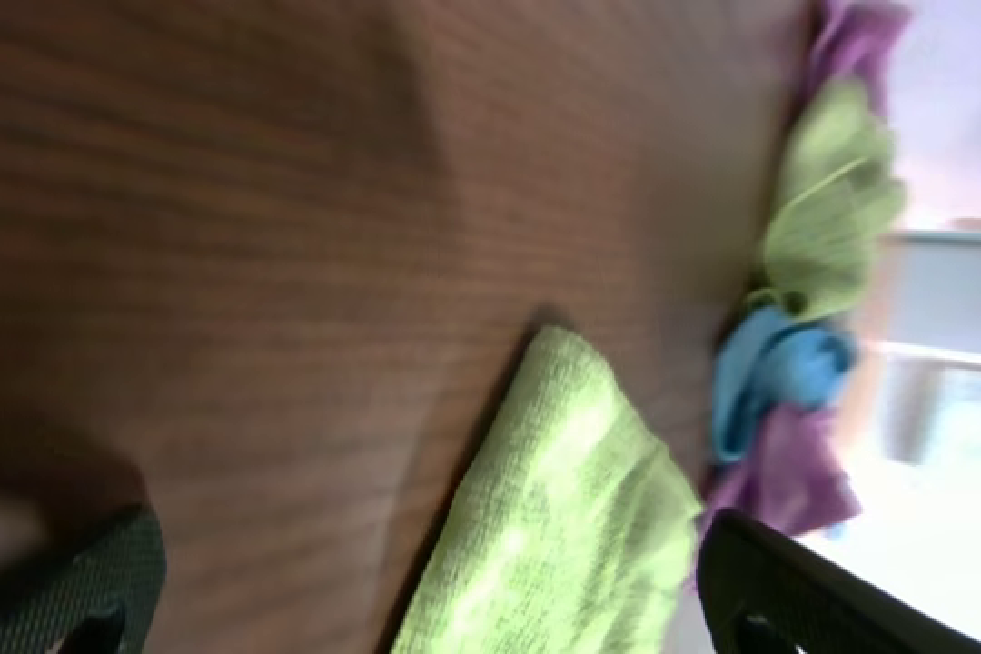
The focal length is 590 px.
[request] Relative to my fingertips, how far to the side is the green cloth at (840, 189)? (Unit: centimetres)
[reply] right: 29.0 centimetres
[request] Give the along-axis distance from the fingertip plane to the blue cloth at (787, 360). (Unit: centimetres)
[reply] approx. 31.2 centimetres
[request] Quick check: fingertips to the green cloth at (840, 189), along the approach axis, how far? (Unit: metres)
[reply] approx. 0.340 metres
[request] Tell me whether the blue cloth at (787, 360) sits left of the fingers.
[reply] no
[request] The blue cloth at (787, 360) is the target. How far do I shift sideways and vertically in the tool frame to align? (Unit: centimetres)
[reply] right: 27.0 centimetres, then down: 14.2 centimetres
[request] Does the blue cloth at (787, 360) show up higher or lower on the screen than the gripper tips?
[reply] higher
